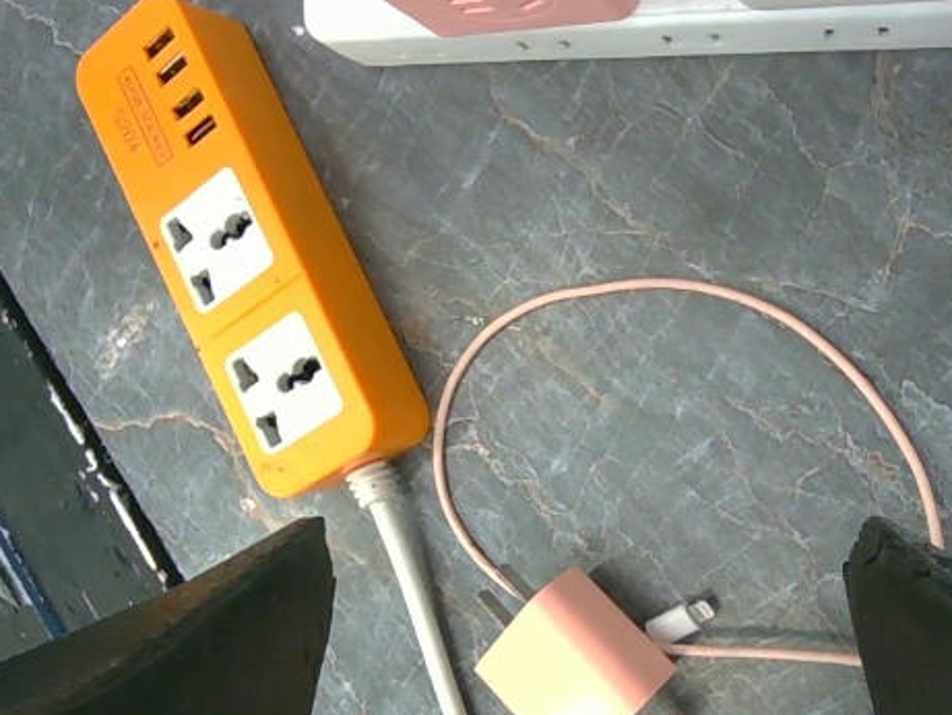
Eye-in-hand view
Q1. Would the orange plastic power strip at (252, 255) sit on the left once the photo is rotated through 180 degrees?
A1. no

Q2. If x were measured leftward from the right edge, which of the orange plastic power strip and the image centre would have the higher x, the object or the centre?
A2. the object

